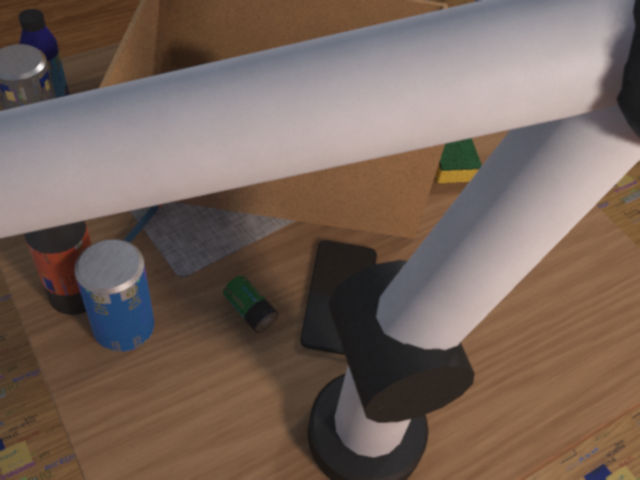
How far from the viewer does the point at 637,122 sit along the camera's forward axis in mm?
361

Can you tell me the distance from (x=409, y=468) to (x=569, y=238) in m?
0.41

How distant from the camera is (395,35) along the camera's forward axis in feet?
1.21

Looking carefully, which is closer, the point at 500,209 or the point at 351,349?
the point at 500,209

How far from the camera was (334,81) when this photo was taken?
14.38 inches

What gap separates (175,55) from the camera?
3.451 ft

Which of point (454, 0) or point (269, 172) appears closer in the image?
point (269, 172)

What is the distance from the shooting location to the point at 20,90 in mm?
869

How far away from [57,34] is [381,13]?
74.2 cm

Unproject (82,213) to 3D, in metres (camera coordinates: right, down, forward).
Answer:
(-0.132, -0.015, 0.401)

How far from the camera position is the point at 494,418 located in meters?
0.77

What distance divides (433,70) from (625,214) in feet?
6.02

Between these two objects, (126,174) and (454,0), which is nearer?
(126,174)

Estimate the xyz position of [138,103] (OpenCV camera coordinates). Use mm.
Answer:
(-95, -72, 378)

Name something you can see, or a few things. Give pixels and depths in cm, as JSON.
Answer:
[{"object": "can", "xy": [115, 294], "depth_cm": 69.1}]

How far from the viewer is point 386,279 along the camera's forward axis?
1.884ft

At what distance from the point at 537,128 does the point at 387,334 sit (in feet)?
0.67

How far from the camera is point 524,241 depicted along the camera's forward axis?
453 millimetres
